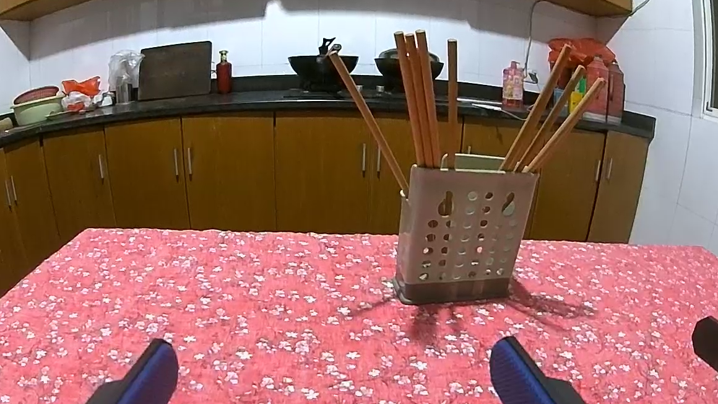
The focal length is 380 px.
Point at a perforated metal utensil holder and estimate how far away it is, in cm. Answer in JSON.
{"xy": [462, 223], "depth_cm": 35.6}
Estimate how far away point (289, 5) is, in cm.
173.7
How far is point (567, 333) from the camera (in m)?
0.331
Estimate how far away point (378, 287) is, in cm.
41.8
